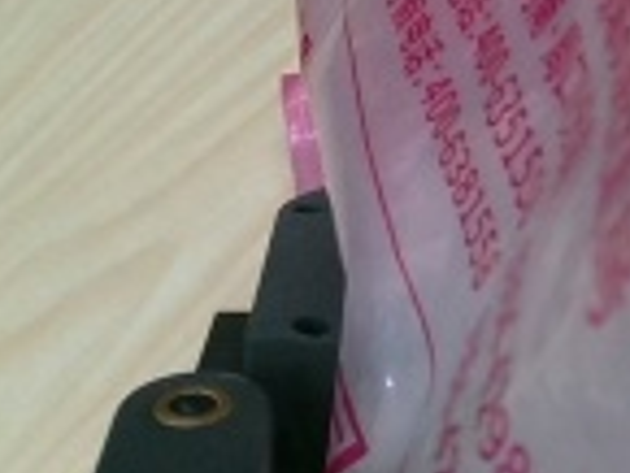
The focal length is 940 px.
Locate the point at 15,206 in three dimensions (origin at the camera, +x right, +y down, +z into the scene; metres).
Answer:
(-0.069, -0.007, 0.226)

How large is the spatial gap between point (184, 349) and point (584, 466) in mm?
132

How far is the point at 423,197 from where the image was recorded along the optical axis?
0.087 m

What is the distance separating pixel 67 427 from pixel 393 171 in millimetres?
116

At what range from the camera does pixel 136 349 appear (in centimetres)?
18.7

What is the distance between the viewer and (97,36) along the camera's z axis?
24.6cm

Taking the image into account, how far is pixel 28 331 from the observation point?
203 mm

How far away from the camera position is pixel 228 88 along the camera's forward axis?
0.214 m

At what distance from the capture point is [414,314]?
0.084 metres

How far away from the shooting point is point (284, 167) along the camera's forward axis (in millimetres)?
194

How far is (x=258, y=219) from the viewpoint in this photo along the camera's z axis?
19.0 centimetres

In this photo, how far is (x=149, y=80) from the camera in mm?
228

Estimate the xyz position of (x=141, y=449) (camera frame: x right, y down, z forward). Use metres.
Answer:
(-0.013, 0.016, 0.073)

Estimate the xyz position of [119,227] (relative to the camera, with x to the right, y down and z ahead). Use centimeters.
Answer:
(-4.1, -0.2, 20.7)
